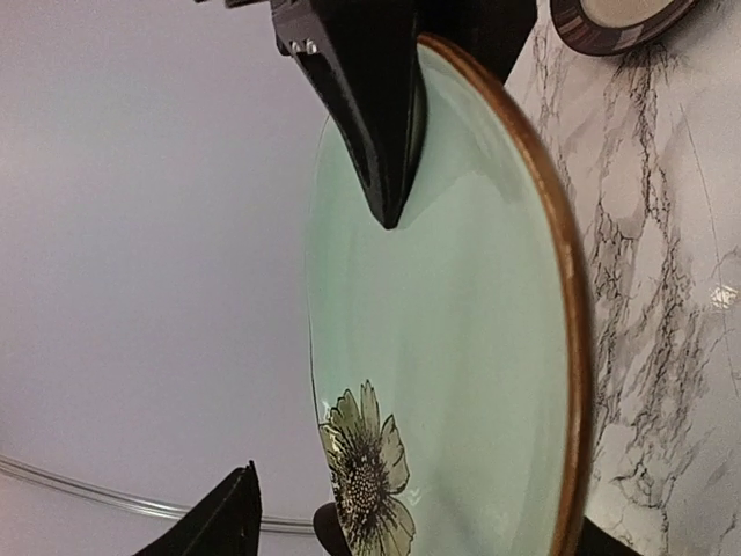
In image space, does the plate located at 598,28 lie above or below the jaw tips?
above

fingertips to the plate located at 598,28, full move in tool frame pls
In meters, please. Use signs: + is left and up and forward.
[-0.18, +0.18, +0.25]

